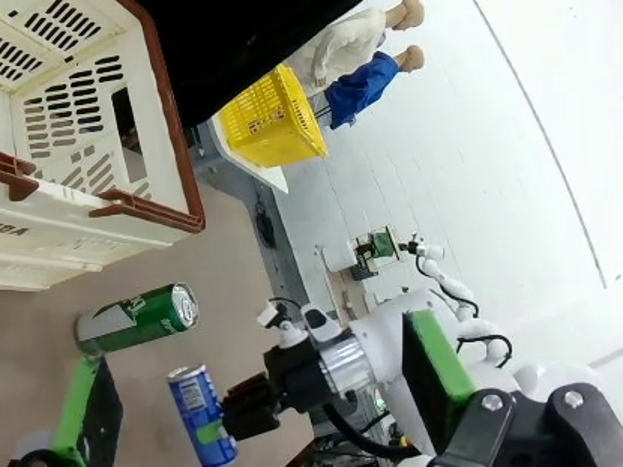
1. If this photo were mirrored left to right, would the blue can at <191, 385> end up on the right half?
Yes
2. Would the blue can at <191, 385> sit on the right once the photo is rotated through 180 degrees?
Yes
